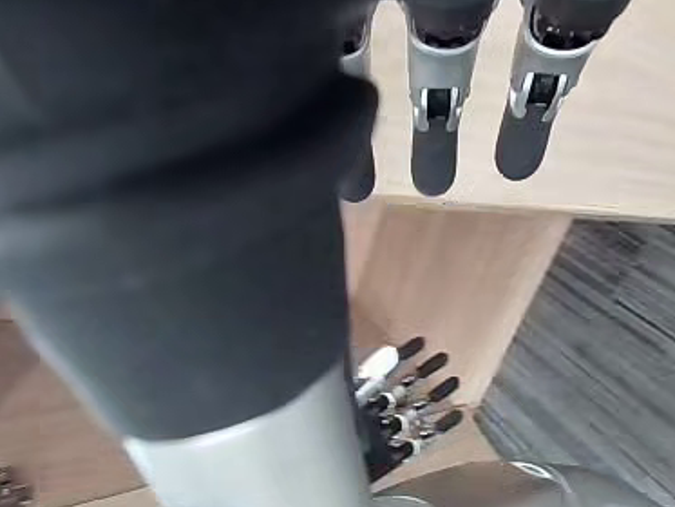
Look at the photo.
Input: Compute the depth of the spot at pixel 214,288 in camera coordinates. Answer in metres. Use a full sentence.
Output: Measured from the camera, the spot at pixel 214,288 is 0.06 m away.
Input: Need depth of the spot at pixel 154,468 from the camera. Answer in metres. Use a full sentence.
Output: Seen from the camera, the spot at pixel 154,468 lies at a depth of 0.10 m.
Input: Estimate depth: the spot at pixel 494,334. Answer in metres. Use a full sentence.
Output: The distance between the lens and the spot at pixel 494,334 is 0.88 m.
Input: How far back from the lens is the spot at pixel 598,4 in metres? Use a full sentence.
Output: The estimated depth of the spot at pixel 598,4 from the camera is 0.10 m.
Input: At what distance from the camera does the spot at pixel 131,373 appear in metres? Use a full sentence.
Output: The spot at pixel 131,373 has a depth from the camera of 0.07 m.
